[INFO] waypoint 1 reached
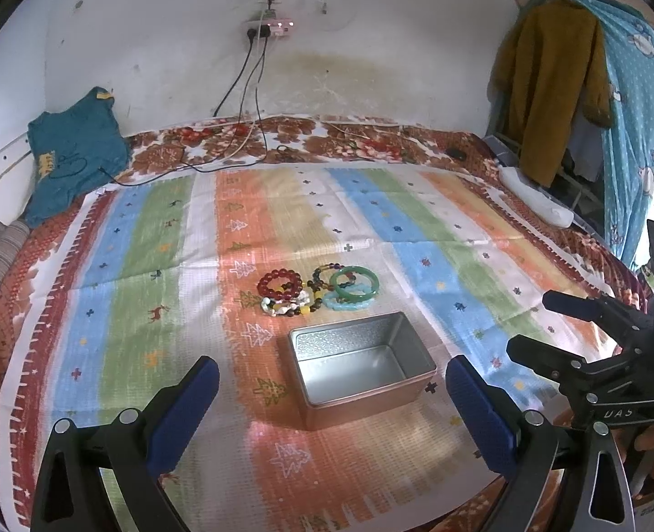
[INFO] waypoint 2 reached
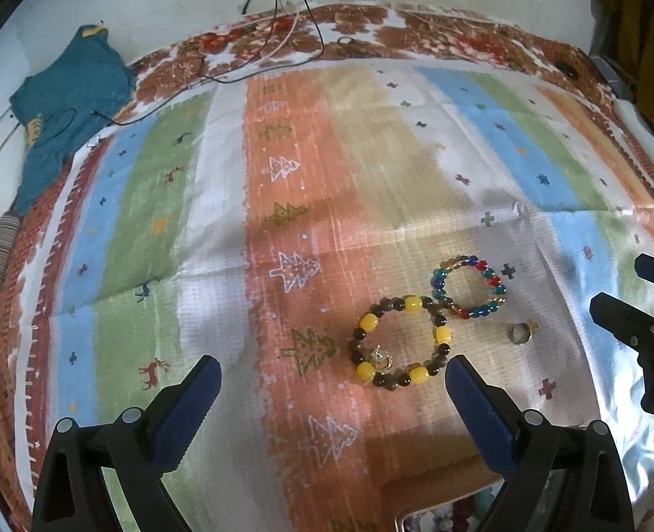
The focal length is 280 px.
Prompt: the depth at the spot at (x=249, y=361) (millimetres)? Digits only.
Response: 195

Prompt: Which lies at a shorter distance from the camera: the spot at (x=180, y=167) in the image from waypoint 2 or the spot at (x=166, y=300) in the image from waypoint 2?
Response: spot at (x=166, y=300) in the image from waypoint 2

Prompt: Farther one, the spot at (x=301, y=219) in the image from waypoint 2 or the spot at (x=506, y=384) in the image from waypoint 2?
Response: spot at (x=301, y=219) in the image from waypoint 2

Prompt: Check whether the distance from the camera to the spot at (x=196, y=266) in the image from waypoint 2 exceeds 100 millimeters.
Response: yes

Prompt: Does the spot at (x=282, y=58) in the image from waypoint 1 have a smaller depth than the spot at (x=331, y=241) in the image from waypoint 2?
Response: no

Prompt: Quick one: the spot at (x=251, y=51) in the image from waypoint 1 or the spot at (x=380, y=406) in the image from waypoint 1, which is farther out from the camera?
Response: spot at (x=251, y=51) in the image from waypoint 1

